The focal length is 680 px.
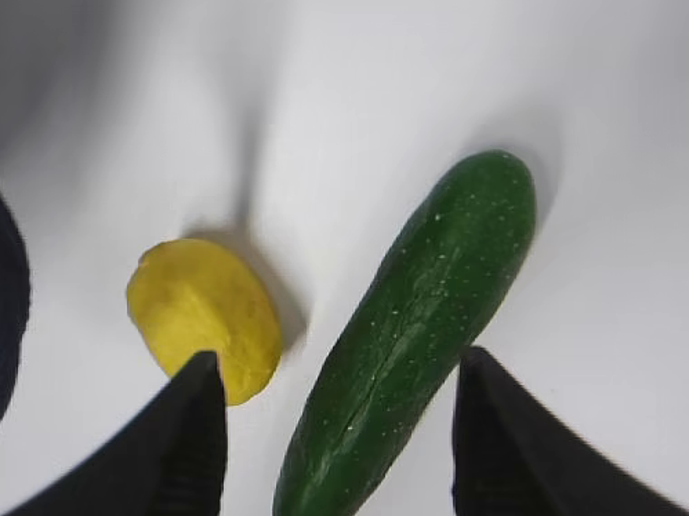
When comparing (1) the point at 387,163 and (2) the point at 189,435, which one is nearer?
(2) the point at 189,435

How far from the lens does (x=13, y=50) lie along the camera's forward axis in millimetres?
270

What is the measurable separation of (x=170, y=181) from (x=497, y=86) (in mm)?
133

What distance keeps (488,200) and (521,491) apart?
14.3cm

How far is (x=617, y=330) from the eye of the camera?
0.260 meters

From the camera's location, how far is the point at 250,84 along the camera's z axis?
0.849 ft

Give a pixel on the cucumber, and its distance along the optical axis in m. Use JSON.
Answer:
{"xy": [412, 335], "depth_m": 0.231}

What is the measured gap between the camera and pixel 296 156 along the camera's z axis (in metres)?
0.263

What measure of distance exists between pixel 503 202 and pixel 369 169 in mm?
62

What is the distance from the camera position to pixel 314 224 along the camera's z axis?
269 mm

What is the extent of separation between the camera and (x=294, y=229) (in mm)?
271

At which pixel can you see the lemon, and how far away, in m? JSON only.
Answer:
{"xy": [203, 313], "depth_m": 0.241}

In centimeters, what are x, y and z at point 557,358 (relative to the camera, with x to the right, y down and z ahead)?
(8.3, 3.9, 26.7)

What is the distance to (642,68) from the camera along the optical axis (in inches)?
9.18

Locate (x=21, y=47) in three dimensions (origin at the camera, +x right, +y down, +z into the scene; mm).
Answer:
(-128, -83, 269)

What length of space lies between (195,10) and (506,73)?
0.384ft

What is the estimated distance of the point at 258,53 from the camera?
0.835 ft
